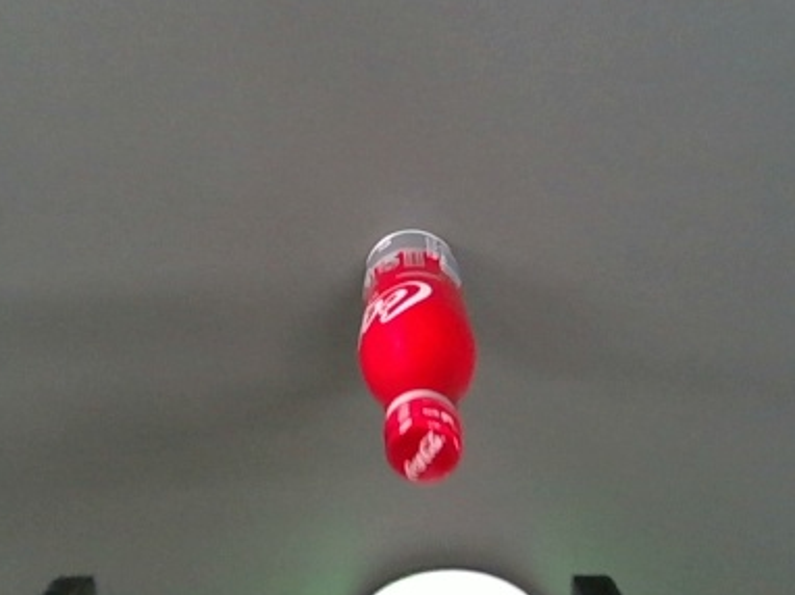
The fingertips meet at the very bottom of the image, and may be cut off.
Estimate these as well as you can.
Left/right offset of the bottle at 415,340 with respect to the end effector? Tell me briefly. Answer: I'd say 1.0 in to the right.
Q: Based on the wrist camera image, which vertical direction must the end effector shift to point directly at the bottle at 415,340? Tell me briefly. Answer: Up in the wrist-cam view.
